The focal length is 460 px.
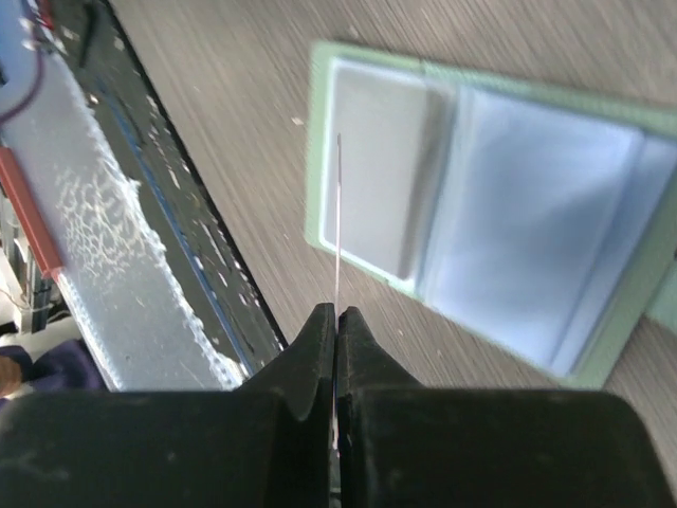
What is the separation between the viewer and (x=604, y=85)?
0.14 metres

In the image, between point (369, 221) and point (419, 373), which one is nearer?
point (369, 221)

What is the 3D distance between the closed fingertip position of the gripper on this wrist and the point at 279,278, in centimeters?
15.6

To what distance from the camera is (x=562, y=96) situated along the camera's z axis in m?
0.15

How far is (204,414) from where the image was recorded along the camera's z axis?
3.3 centimetres

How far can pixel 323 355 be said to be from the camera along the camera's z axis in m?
0.10

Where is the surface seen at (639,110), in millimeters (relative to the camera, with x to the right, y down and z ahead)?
(90, -43, 135)

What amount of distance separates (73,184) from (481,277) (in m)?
0.52

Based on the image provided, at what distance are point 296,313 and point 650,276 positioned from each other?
0.666 ft

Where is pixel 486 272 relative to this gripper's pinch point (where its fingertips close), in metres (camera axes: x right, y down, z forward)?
(0.061, -0.012, 0.034)

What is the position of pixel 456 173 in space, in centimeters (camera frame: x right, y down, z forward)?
(4.7, -3.2, 18.0)

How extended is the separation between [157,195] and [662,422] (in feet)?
1.20

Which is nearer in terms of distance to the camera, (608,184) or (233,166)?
(608,184)

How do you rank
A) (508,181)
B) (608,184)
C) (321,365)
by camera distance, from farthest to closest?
1. (508,181)
2. (608,184)
3. (321,365)

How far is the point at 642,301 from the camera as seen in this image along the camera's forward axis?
0.495 ft

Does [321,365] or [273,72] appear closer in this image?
[321,365]

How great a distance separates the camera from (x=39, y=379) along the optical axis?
996 millimetres

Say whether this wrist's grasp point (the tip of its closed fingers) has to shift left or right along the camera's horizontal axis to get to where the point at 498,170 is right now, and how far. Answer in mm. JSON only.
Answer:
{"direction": "right", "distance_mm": 61}

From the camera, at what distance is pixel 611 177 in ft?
0.47

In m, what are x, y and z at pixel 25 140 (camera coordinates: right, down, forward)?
(-0.427, -0.155, 0.627)

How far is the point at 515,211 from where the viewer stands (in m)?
0.17

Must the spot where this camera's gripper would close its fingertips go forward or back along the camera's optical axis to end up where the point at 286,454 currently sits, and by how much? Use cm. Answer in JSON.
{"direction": "back", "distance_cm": 10.4}

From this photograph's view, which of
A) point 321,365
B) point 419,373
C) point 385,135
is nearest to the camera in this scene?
point 321,365

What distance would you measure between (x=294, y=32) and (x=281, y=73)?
2.2 cm

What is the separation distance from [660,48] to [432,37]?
0.08m

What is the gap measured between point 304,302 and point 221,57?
0.15 meters

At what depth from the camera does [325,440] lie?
0.208 ft
